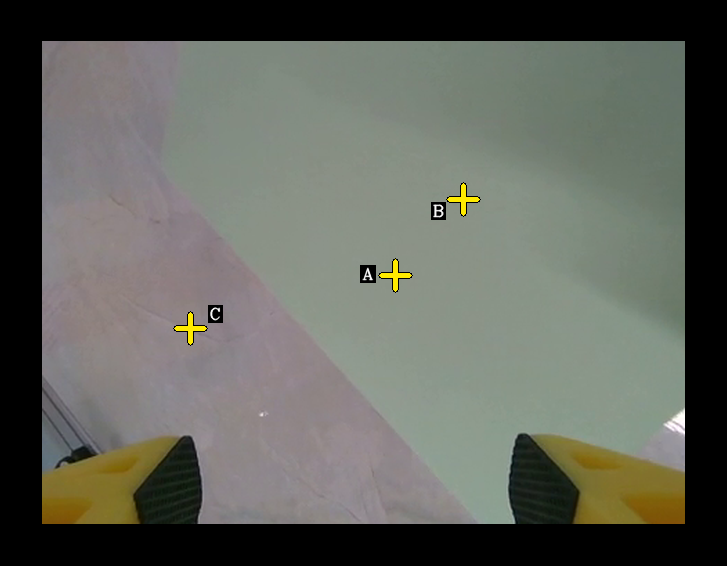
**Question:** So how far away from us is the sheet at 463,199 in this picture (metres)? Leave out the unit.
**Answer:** 0.133

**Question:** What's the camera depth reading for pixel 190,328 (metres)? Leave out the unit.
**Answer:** 0.246

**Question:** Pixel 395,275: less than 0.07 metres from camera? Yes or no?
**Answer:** no

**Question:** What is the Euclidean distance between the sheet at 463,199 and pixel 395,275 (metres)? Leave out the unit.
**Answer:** 0.032

